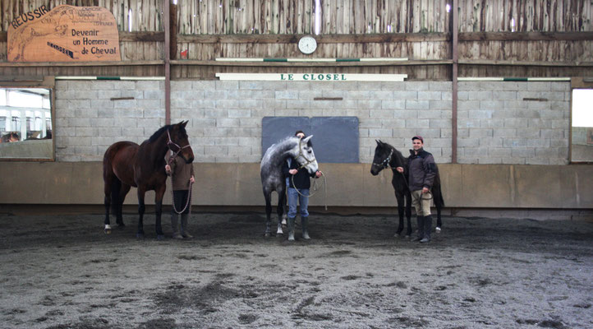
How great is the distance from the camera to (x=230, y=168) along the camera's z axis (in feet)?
39.8

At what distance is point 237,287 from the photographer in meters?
5.51

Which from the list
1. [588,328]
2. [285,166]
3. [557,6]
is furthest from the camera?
[557,6]

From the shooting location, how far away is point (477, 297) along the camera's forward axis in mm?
5129

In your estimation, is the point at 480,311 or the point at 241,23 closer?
the point at 480,311

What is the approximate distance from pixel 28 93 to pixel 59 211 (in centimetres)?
277

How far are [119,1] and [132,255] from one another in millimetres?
7355

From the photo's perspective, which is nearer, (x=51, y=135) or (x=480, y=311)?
(x=480, y=311)

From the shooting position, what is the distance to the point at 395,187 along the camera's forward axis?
9.27m

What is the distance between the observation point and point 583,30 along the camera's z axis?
12078 mm

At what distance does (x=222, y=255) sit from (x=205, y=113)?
5611 millimetres

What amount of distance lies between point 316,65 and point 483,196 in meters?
4.65

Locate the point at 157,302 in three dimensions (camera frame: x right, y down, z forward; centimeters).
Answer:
(-125, 123, 490)

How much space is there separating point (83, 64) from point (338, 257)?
26.8 ft

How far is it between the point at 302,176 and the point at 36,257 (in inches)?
153

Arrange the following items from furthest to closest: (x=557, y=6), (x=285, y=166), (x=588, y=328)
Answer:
(x=557, y=6), (x=285, y=166), (x=588, y=328)

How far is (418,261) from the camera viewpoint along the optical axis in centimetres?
694

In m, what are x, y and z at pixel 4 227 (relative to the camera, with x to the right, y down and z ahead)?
(-5.51, 1.19, 10.34)

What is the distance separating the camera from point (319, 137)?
12.2 metres

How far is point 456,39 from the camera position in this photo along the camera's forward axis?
12078mm

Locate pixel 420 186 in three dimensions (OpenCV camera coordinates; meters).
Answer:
(1.91, 0.34, 8.45)

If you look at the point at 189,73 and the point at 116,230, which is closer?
the point at 116,230

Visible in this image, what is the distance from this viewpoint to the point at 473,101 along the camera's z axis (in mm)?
12102
